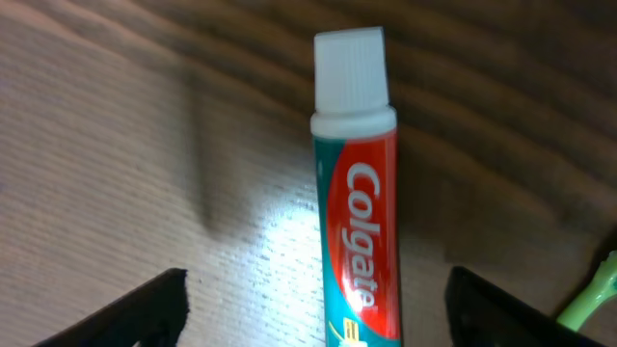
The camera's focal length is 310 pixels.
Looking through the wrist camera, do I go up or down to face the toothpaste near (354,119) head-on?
Up.
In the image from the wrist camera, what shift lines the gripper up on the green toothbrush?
Right by 3.7 inches, down by 0.2 inches.
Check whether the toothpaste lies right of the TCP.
Yes.
